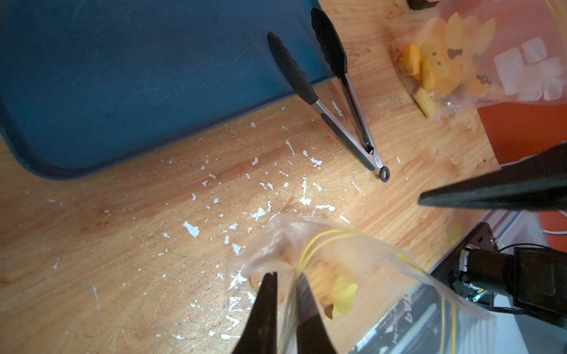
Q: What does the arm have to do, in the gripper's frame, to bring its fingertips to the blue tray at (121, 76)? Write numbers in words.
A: seventeen centimetres left, eight centimetres up, sixteen centimetres forward
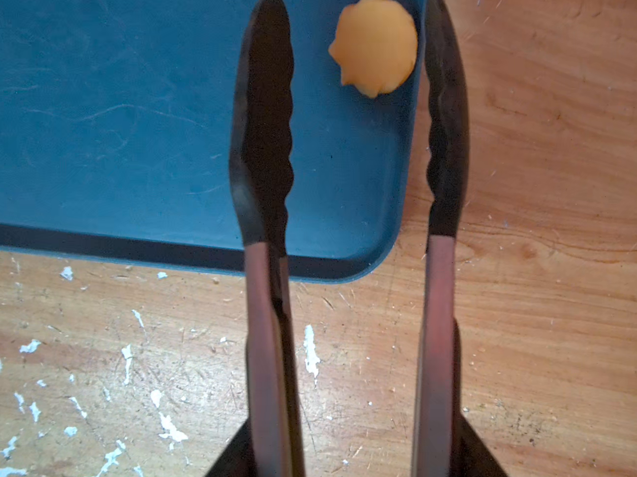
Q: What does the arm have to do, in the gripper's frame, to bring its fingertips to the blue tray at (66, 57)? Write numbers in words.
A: fifteen centimetres left, nine centimetres up, twelve centimetres forward
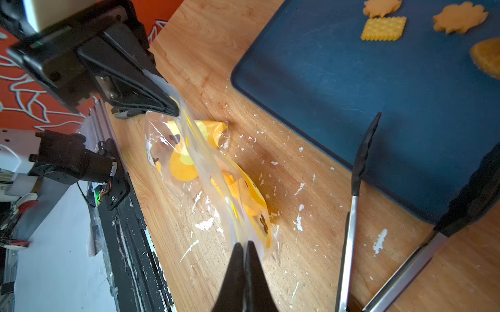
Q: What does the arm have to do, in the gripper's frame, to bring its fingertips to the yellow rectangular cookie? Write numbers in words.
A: twenty centimetres right, twelve centimetres up, twenty-four centimetres forward
